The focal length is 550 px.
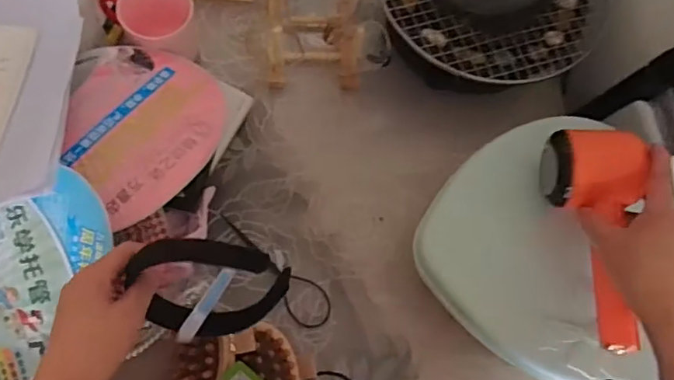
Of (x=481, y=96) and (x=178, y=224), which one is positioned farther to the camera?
(x=481, y=96)

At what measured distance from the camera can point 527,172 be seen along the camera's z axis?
0.57 m

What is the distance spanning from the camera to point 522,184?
0.57 m

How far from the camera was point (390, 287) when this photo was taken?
61.9cm

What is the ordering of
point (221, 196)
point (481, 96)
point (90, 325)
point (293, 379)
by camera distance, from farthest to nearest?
point (481, 96) → point (221, 196) → point (293, 379) → point (90, 325)

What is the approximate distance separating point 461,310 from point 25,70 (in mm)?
510

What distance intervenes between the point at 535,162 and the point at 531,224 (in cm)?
6.3

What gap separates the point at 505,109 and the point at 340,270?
0.29 m

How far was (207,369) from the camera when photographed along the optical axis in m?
0.49

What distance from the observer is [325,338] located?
0.59 metres

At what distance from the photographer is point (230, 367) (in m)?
0.50

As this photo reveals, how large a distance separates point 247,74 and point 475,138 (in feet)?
0.97

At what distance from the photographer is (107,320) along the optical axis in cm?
37.2

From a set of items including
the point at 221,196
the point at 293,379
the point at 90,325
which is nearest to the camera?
the point at 90,325

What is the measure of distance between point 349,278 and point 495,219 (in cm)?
16.7

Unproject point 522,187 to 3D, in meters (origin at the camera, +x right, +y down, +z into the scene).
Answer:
(0.187, -0.002, 0.572)

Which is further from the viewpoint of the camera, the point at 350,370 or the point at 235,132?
the point at 235,132

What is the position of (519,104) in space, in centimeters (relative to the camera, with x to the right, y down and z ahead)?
(22.4, -10.6, 70.1)

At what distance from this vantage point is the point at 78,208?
1.542ft

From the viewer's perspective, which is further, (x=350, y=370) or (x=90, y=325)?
(x=350, y=370)

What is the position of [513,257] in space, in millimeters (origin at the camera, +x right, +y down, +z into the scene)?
(176, 68, 568)

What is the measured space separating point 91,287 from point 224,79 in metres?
0.38

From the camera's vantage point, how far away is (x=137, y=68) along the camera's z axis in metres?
0.58
